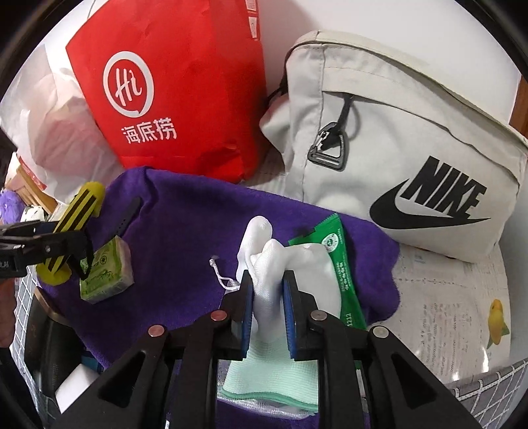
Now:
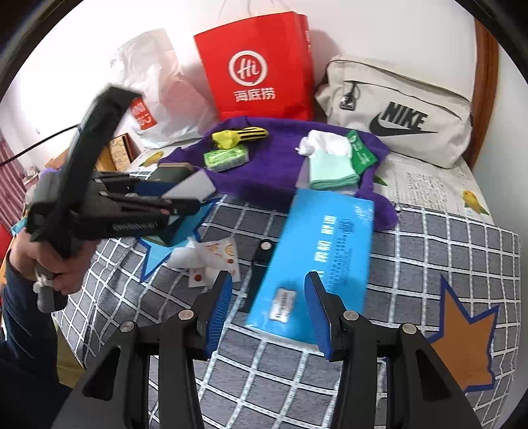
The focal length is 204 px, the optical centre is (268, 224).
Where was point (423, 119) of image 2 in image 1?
[478, 198]
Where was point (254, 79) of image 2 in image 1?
[139, 104]
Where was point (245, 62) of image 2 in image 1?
[121, 74]
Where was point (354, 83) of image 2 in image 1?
[347, 99]
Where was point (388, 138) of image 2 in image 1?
[405, 232]
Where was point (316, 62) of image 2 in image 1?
[270, 49]
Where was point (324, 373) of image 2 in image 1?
out of view
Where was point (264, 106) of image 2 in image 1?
[166, 152]
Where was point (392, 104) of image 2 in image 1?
[432, 163]
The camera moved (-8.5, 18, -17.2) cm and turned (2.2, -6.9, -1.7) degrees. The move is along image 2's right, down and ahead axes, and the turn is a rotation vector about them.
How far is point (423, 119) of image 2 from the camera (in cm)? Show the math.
Same point in image 1: (478, 198)
Lens distortion: too large to triangulate
Estimated depth ≈ 25.8 cm
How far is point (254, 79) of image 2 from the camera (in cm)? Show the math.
Same point in image 1: (139, 104)
Lens distortion: too large to triangulate
Estimated depth ≈ 34.8 cm
